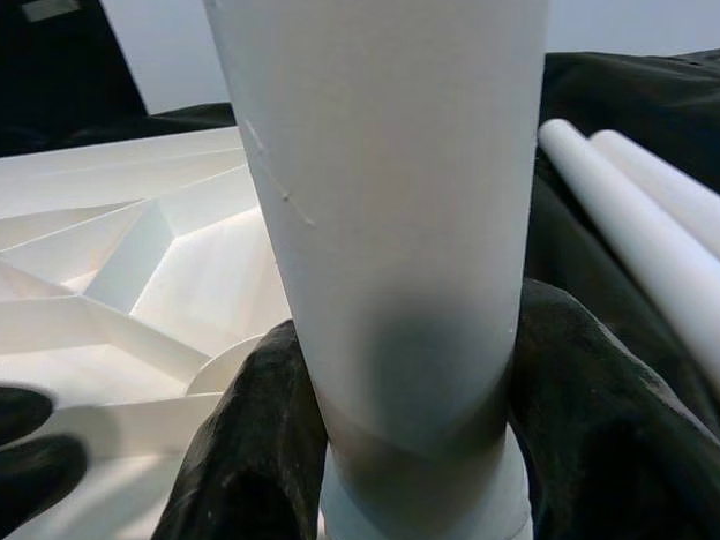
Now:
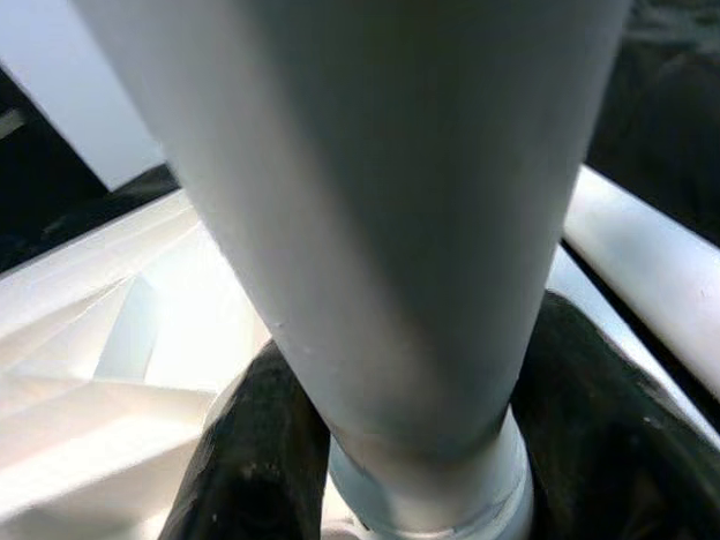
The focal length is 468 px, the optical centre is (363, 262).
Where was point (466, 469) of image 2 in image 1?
on the gripper
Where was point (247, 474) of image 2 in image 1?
on the gripper
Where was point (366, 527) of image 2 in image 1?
out of view
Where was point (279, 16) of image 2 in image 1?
out of view
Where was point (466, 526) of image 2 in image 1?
out of view
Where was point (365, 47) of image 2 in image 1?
out of view
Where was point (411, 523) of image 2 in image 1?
out of view
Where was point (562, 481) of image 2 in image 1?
on the gripper
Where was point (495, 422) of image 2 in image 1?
on the gripper
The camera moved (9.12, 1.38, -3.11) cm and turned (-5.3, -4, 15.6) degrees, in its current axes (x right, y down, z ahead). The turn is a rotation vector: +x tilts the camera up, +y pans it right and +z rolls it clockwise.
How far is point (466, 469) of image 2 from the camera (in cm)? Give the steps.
In image 1: it moves with the camera, so can't triangulate
Estimated depth ~ 7.1 cm
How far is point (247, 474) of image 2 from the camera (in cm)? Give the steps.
In image 1: it moves with the camera, so can't triangulate
Estimated depth ~ 5.6 cm
